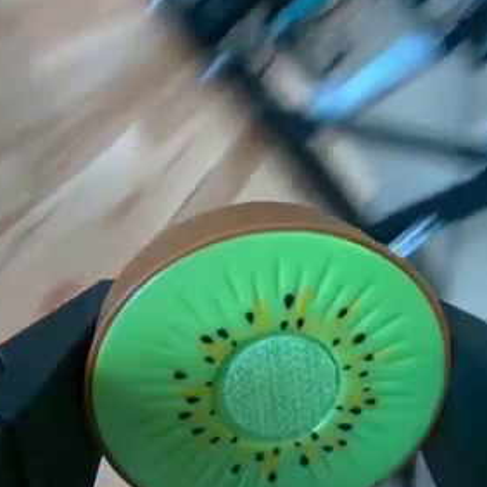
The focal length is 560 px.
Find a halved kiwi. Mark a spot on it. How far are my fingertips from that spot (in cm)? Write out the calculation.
Where the fingertips would meet: pixel (250, 311), depth ≈ 11.0 cm
Halved kiwi: pixel (266, 363), depth ≈ 7.9 cm
Forward = object depth − fingertip depth = 7.9 − 11.0 = -3.1 cm
Right of the fingertips ≈ 0.0 cm
Down from the fingertips ≈ 0.2 cm
Straight-line distance = √(forward² + right² + down²) = √((-3.1)² + 0.0² + 0.2²) = 3.1 cm
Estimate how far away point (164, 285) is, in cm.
7.6
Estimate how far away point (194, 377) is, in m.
0.079
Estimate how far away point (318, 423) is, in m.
0.082
